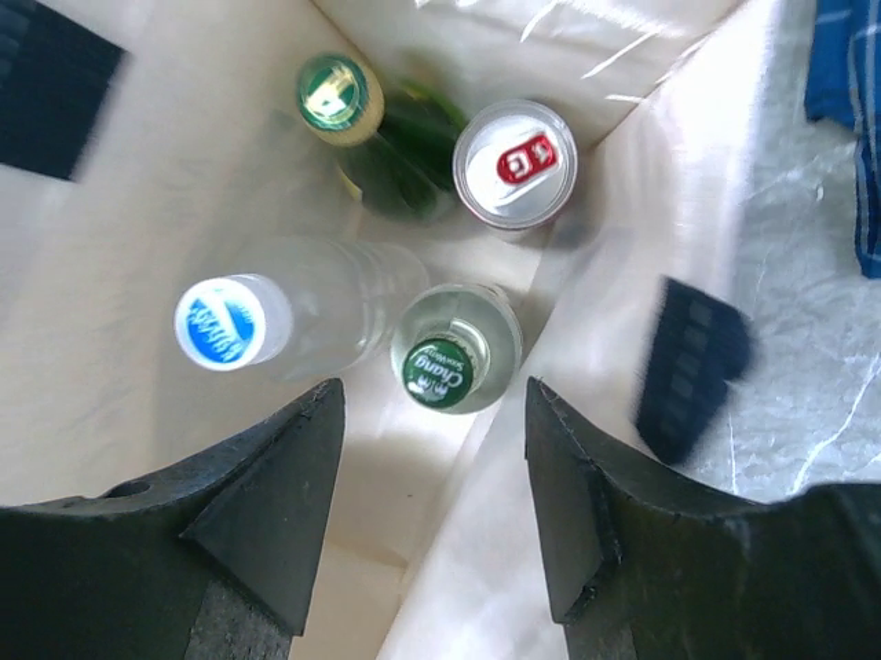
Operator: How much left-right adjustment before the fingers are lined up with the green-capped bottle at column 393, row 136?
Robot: 0.8 in left.
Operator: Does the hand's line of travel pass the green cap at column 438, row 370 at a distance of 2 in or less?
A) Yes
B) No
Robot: A) Yes
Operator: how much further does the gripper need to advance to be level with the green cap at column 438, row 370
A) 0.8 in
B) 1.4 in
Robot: B) 1.4 in
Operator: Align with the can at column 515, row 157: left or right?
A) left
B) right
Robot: B) right
